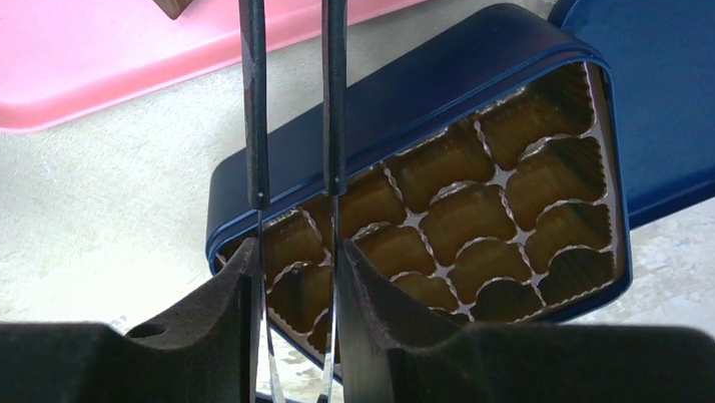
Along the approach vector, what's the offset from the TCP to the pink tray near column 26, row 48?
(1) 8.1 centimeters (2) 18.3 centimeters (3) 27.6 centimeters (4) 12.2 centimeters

(1)

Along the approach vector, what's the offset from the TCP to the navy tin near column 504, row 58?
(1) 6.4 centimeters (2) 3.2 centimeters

(1)

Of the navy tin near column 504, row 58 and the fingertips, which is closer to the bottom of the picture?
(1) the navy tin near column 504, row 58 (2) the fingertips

(2)

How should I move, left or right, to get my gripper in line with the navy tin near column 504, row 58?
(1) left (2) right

(2)

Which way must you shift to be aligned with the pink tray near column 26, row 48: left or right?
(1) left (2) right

(1)

